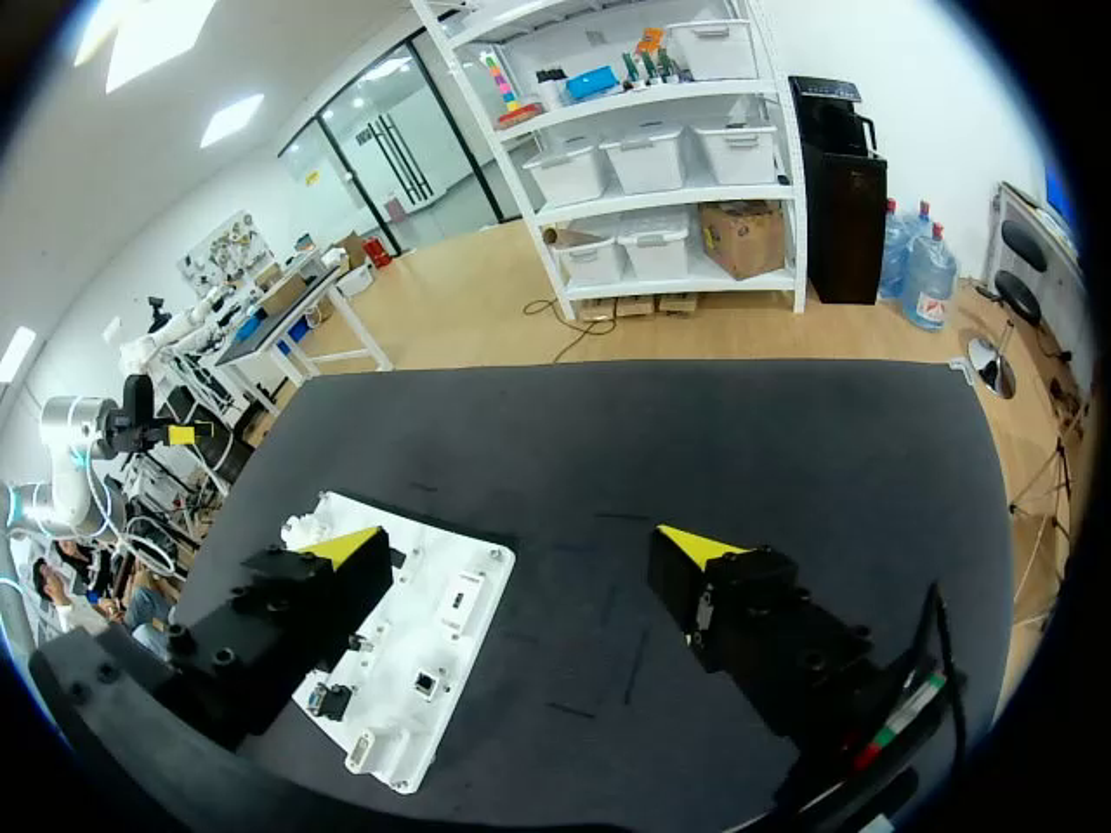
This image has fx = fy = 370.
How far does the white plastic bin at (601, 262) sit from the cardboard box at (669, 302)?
34.0 cm
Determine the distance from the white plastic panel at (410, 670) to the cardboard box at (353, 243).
413.8 cm
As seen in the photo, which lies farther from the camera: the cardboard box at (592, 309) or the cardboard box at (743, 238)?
the cardboard box at (592, 309)
